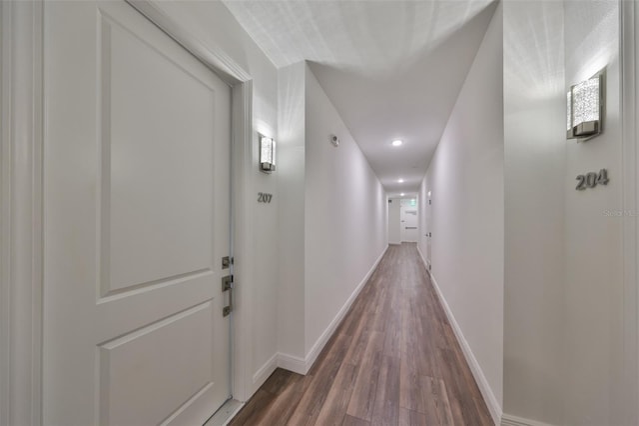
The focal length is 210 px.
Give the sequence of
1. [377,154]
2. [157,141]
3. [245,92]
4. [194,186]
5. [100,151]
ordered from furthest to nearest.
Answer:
[377,154], [245,92], [194,186], [157,141], [100,151]

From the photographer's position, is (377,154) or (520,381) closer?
(520,381)

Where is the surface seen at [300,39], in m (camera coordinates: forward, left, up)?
(1.60, 0.15, 1.29)

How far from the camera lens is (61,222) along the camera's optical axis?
74cm

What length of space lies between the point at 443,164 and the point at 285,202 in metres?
2.67

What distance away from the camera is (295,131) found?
1.84 meters

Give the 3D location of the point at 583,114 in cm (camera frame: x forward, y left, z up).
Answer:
(102, -126, 47)

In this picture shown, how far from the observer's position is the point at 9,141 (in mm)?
631

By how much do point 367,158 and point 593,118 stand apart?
3806 millimetres

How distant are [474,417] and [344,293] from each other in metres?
1.78

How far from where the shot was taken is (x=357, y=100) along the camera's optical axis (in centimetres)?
246

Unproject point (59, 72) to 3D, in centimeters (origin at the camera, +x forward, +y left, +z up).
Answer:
(73, 89, 48)

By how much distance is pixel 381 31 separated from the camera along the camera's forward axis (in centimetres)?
150

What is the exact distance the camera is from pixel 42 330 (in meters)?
0.68

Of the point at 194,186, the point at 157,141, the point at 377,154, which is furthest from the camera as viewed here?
the point at 377,154

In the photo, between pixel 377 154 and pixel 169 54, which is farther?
pixel 377 154

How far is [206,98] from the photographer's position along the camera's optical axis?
1.36 m

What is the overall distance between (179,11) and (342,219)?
8.00 ft

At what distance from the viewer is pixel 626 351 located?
878 millimetres

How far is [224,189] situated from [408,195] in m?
10.2

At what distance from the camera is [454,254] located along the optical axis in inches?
101

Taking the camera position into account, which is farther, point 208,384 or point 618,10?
point 208,384

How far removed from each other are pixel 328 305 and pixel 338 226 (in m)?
0.96
